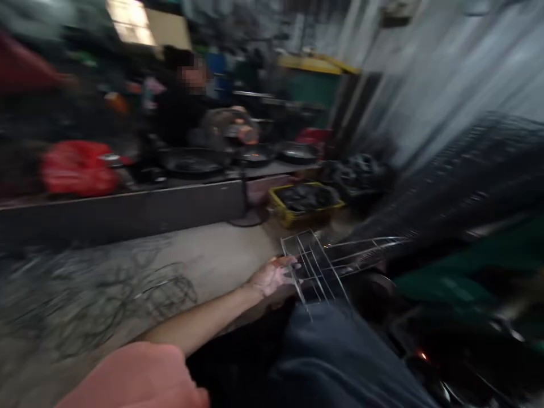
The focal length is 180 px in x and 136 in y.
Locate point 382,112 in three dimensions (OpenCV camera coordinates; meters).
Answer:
(0.889, -0.971, 1.412)

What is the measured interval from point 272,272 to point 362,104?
1874 millimetres

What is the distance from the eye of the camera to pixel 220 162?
3.978 ft

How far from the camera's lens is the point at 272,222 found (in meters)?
1.340

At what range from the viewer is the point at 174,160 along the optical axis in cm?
117.3

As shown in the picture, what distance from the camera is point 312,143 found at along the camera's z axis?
167.6 cm

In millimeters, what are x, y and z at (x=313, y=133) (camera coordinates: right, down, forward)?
(393, -866, 1664)

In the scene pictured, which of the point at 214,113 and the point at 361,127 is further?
the point at 361,127

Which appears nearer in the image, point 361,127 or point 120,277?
point 120,277

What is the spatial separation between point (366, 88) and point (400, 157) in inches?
30.97

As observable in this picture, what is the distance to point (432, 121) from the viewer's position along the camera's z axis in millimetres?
1130

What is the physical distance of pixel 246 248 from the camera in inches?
47.77

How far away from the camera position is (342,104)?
1607mm

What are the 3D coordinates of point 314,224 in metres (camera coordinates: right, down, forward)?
(0.316, 0.203, 1.302)

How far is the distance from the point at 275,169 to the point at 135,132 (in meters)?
1.223

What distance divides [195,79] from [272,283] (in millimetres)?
1722

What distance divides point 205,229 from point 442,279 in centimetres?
131.5

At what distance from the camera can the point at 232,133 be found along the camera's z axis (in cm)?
83.7

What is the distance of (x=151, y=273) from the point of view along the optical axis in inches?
40.36

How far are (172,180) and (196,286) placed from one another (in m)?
0.771
